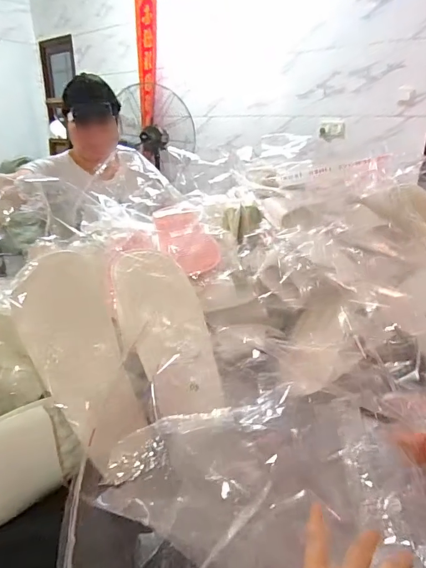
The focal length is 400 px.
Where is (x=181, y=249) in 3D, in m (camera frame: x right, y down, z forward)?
(-0.051, -0.057, 0.657)

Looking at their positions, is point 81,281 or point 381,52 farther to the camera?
point 381,52

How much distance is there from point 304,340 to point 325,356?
0.042 metres

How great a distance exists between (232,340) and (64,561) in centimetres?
41.8

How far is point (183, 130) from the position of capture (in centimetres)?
278.4

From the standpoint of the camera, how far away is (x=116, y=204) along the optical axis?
33.91 inches

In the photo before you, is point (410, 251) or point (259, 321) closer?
point (259, 321)

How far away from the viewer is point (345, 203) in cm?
91.7

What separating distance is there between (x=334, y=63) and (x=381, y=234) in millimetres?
2069

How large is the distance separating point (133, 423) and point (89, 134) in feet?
3.075

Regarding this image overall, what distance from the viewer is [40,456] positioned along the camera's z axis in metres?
0.424

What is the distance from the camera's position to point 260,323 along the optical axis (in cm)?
66.1

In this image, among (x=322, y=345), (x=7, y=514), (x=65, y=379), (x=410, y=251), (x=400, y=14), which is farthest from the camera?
(x=400, y=14)

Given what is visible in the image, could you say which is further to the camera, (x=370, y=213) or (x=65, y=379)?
(x=370, y=213)

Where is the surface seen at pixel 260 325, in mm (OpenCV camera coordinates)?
(78, 68, 660)

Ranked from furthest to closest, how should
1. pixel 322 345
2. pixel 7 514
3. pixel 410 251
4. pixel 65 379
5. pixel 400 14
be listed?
pixel 400 14 > pixel 410 251 > pixel 322 345 > pixel 65 379 > pixel 7 514

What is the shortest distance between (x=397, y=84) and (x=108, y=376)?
2.460m

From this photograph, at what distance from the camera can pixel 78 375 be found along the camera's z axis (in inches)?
18.64

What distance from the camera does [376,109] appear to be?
2.406 metres

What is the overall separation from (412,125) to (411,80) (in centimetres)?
23.3

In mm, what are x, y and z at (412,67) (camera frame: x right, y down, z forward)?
(1097, -1192, 2200)

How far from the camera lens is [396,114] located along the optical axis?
2.338 metres

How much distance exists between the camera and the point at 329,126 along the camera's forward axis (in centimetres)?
255.4
